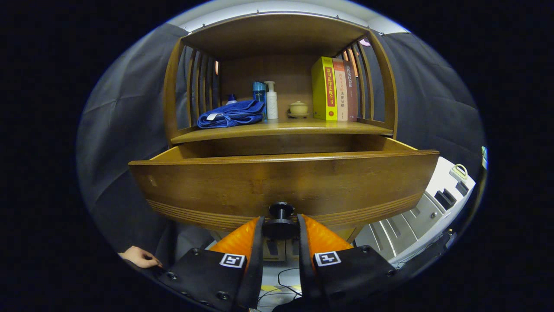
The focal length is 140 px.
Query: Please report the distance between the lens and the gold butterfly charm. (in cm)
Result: I'd need a view that shows the gold butterfly charm, and this one doesn't.
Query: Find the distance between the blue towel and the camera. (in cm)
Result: 34.9 centimeters from the camera.
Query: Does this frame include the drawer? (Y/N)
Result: Y.
